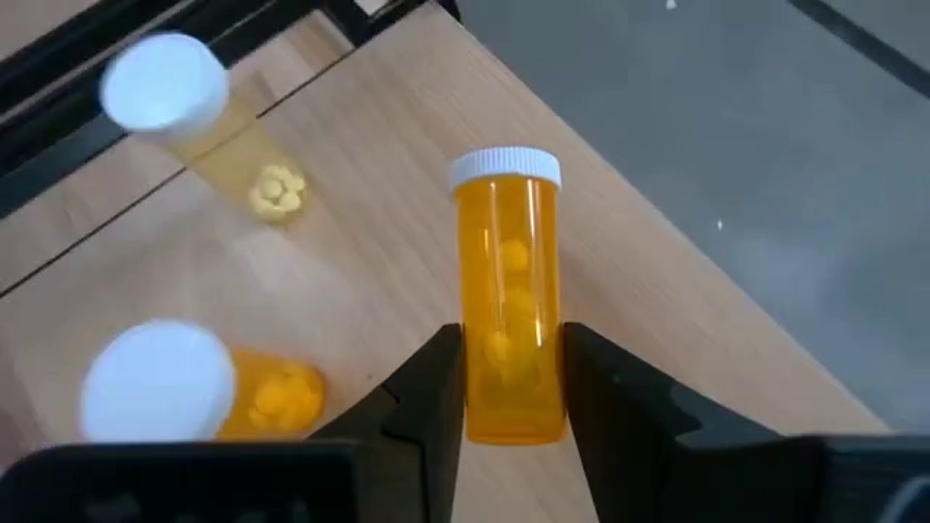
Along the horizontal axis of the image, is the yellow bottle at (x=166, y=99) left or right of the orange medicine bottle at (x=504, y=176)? Left.
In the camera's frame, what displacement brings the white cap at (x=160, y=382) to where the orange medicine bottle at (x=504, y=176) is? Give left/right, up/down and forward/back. 2.6 inches right, 1.6 inches up, 0.6 inches forward.
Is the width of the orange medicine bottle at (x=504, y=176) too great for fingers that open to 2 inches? No.
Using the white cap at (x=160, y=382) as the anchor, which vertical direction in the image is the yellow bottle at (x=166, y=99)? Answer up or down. Up.
